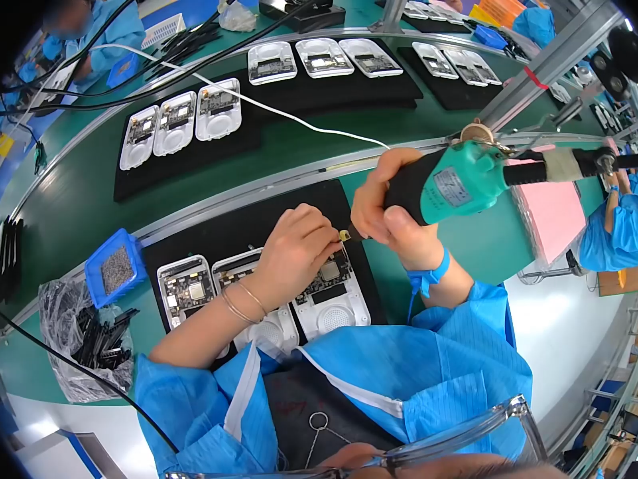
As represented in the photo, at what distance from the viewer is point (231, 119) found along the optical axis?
16.25 inches

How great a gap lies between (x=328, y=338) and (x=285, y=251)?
112mm

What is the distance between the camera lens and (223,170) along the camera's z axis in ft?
1.361

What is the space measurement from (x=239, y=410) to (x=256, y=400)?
0.020 m

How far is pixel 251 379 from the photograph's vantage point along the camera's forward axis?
191mm

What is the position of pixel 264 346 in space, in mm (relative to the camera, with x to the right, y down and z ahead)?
(-69, 131, 277)

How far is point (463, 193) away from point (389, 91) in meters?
0.408

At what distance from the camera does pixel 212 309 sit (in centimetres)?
26.3

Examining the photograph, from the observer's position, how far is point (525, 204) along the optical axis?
1.353 ft

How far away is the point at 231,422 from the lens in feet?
0.489

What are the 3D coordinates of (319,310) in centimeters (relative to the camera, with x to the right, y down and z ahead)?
(0.1, 10.2, 34.4)

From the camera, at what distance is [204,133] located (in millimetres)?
405

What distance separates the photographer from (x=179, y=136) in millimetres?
405

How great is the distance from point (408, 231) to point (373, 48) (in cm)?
52.2

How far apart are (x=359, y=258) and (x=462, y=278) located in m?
0.152

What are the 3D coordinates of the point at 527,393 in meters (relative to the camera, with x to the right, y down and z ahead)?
(0.209, 0.152, 0.140)

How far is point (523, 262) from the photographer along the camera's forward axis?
0.422 metres
